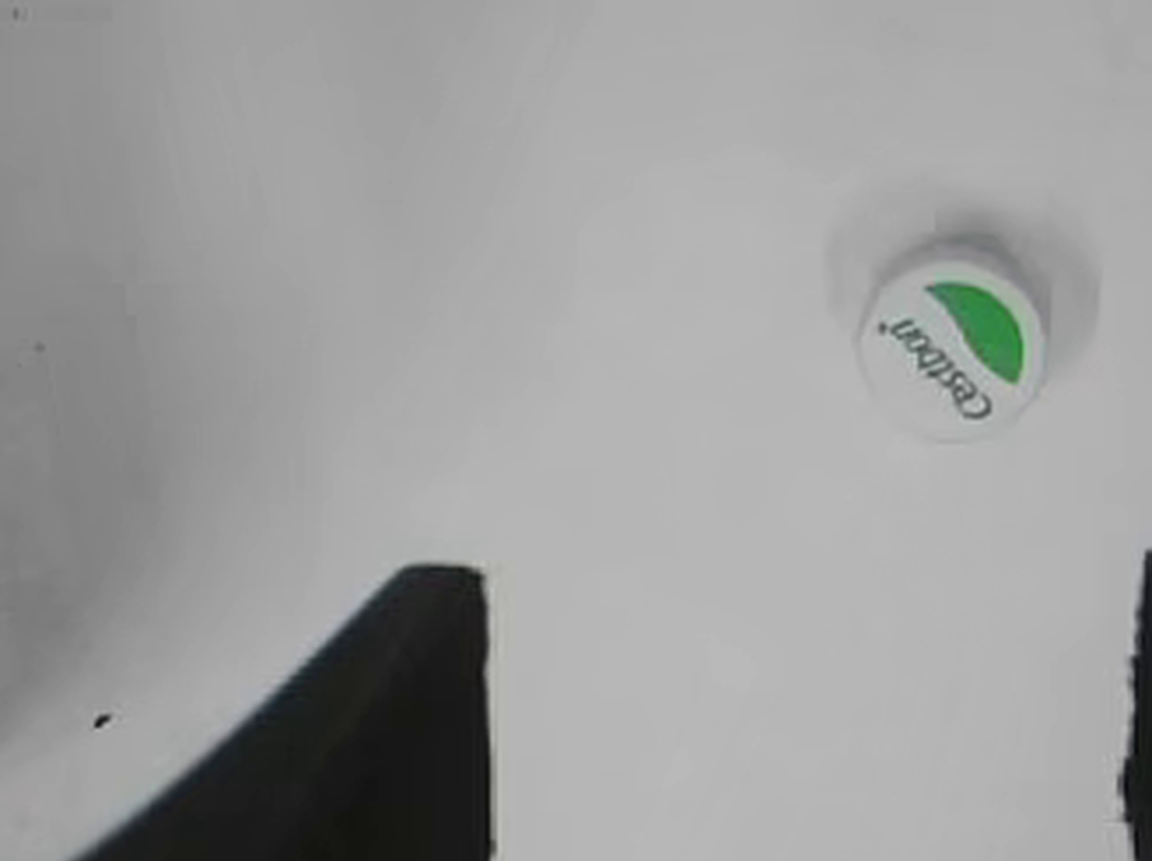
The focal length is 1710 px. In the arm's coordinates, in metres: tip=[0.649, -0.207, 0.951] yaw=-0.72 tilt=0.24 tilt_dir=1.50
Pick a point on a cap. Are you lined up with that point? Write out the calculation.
Cap: pixel (954, 344)
Spot straight below the gripper: (942, 252)
Offset right in the picture ≈ 0.002 m
Offset up in the picture ≈ -0.016 m
Picture right, in the arm's axes = (cos(yaw), sin(yaw)) = (cos(-0.72), sin(-0.72)) = (0.752, -0.659)
Picture up, in the arm's axes = (-sin(yaw), cos(yaw)) = (0.659, 0.752)
Move = offset right × picture right + offset up × picture up = 0.002 × (0.752, -0.659) + (-0.016) × (0.659, 0.752) = (-0.009, -0.013) m
Goal = tip + move = (0.649, -0.207) + (-0.009, -0.013) = (0.640, -0.220) m
Length of the move = √((-0.009)² + (-0.013)²) = 0.016 m
Lined up (within 0.02 m)? 0.016 < 0.02, so yes
